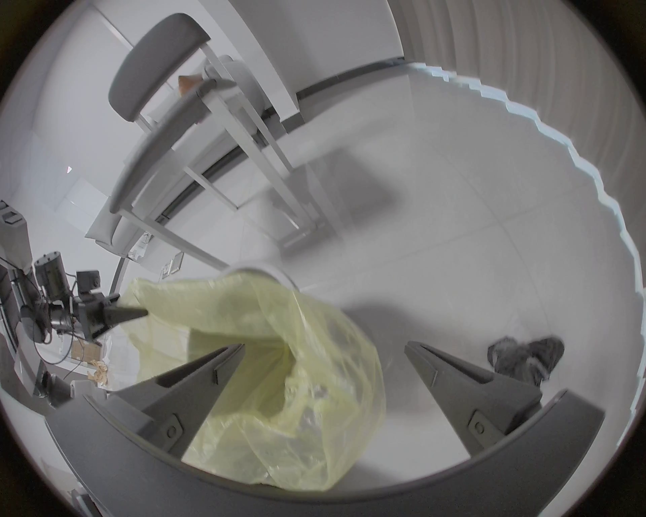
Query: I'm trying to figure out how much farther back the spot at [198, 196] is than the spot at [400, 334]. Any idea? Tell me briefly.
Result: Roughly 86.2cm.
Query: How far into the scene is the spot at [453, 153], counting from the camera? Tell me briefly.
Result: 44.1cm or so.
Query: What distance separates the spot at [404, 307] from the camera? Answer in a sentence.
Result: I'd estimate 34.1cm.
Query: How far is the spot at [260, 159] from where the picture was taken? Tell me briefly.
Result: 30.9cm, roughly.
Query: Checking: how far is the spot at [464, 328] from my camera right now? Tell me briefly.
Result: Somewhere near 27.4cm.
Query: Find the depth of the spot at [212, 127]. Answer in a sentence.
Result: The depth is 23.1cm.
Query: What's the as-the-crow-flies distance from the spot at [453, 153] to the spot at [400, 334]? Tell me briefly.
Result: Around 58.8cm, point to point.
